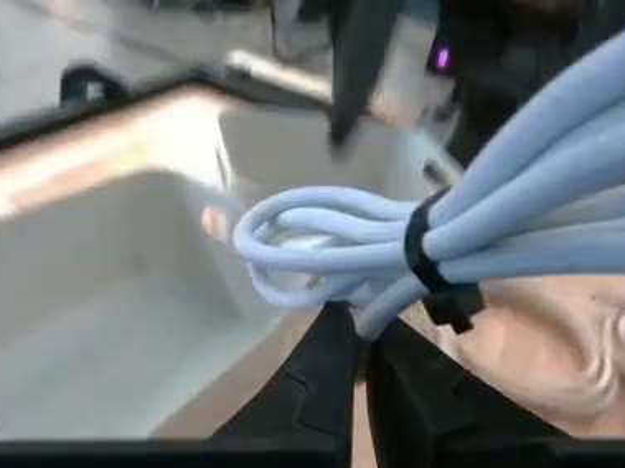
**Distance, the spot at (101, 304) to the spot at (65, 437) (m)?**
About 0.099m.

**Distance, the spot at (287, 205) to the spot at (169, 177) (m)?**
About 0.256m.

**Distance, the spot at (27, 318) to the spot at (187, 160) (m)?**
About 0.262m.

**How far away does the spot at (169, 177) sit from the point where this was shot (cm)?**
It's about 35.1cm away.

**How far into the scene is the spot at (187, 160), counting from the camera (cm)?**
53.8cm from the camera.

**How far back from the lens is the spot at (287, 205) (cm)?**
The camera is 11.3cm from the spot at (287, 205).

